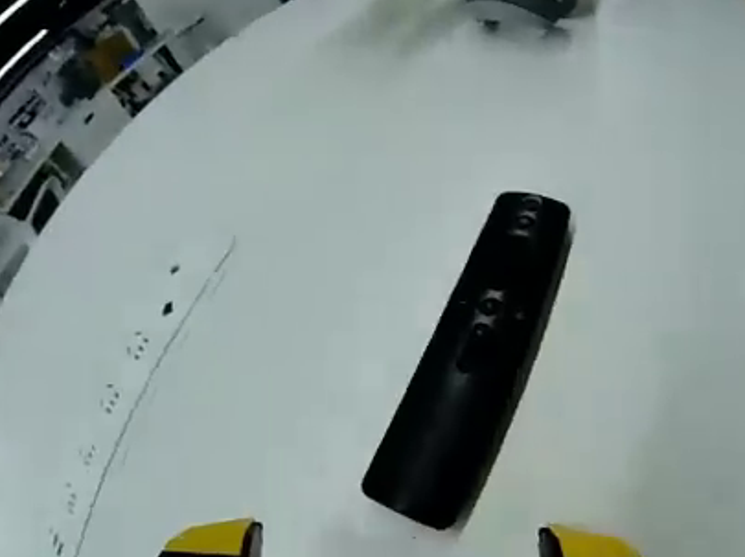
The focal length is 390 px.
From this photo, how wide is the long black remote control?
0.042m.
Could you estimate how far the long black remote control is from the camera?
0.138m.
